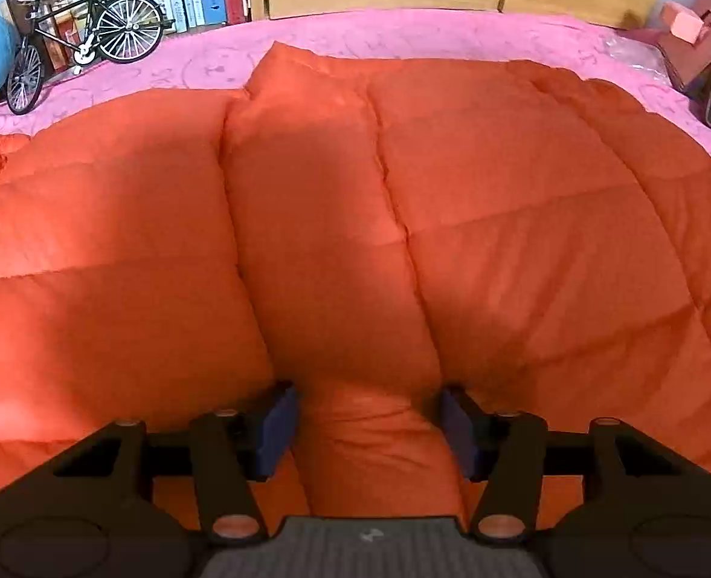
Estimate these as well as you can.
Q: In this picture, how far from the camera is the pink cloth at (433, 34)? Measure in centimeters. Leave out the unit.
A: 35.0
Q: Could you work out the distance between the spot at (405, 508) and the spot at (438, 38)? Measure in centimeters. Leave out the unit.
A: 36.8
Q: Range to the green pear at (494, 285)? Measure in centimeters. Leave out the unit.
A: Can't see any green pear.
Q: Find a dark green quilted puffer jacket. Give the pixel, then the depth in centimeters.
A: Not found.
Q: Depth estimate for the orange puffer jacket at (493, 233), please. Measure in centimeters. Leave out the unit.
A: 15.7
